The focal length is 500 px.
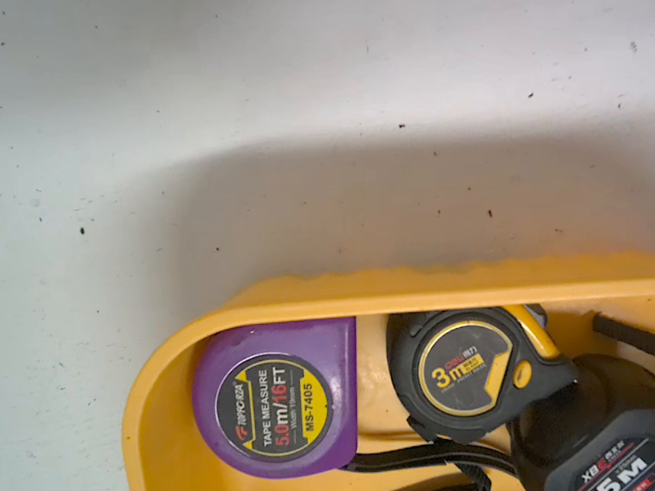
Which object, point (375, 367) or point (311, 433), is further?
point (375, 367)

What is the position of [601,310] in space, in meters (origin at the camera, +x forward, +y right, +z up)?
(0.214, 0.125, -0.028)

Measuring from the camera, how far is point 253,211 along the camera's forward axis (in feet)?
0.70

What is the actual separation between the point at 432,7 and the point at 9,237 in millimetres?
194

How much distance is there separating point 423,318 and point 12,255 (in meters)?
0.17

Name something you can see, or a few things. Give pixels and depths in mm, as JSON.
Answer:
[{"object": "purple tape", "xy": [277, 408], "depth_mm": 198}]

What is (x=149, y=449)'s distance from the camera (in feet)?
0.58

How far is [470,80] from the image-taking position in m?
0.19

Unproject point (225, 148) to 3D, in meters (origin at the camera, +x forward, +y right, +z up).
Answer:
(0.208, -0.040, 0.036)

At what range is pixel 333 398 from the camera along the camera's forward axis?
196mm

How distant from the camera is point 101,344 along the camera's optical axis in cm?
23.6

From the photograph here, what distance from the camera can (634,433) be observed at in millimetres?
178

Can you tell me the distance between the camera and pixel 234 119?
0.673 feet

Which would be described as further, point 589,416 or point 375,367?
point 375,367

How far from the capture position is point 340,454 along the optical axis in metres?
0.20

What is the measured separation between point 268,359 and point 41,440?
0.442 ft

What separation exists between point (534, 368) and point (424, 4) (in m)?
0.14
